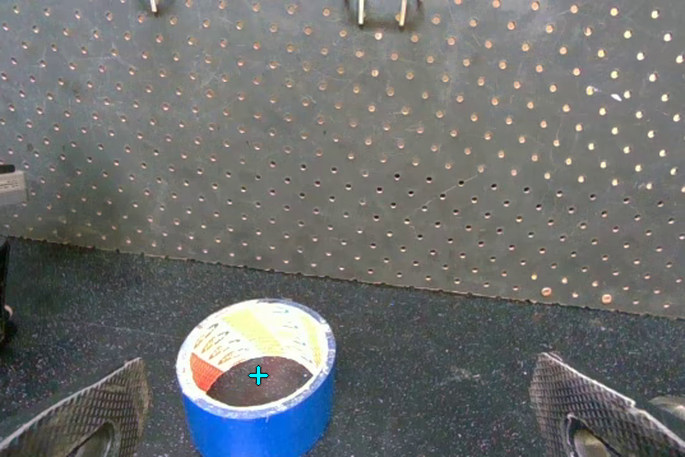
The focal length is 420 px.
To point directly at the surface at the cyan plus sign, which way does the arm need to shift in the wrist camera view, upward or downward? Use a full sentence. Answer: As shown by the wrist cam, the gripper reaches the surface at the cyan plus sign in aim by moving down.
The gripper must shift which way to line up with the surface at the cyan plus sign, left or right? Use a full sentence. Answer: The surface at the cyan plus sign lies to the gripper's left.
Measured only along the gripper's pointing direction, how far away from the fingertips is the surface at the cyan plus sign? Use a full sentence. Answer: The axial distance from the jaws to the surface at the cyan plus sign is 13.3 centimetres.
